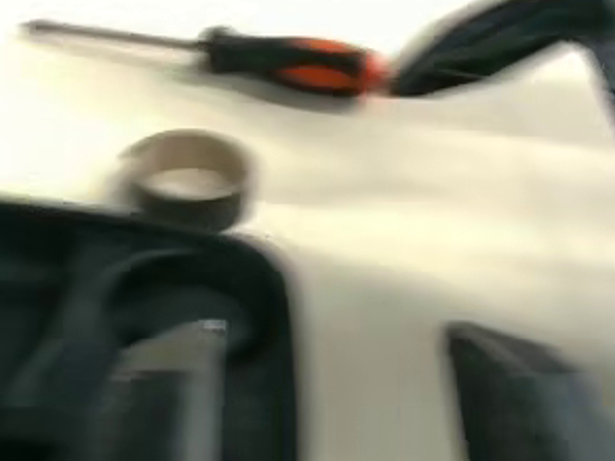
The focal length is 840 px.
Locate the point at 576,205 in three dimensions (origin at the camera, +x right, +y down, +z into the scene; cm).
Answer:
(11.9, -1.1, 37.7)

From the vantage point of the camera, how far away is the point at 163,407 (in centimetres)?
7.3

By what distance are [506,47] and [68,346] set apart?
171 millimetres

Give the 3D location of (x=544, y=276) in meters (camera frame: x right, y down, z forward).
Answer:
(0.093, 0.019, 0.332)

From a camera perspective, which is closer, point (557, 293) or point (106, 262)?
point (106, 262)

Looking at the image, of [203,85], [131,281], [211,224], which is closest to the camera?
[131,281]

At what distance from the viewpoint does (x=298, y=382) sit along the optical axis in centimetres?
24.0

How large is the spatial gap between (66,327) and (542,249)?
19.9 cm

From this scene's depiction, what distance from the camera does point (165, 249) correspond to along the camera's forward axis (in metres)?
0.27

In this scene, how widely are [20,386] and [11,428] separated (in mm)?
14

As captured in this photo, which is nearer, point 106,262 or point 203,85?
point 106,262

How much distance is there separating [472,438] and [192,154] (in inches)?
10.86

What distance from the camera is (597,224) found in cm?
36.8

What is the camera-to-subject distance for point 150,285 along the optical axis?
0.868ft

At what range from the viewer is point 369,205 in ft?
1.15

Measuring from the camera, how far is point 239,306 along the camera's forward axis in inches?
10.49

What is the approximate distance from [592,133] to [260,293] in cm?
23.6

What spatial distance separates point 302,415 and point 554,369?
0.510 ft

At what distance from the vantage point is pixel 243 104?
0.40 m

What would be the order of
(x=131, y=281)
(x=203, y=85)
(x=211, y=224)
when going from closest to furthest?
(x=131, y=281) < (x=211, y=224) < (x=203, y=85)

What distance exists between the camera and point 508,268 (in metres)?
0.33

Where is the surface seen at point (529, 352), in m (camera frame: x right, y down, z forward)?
(0.023, 0.013, 0.087)
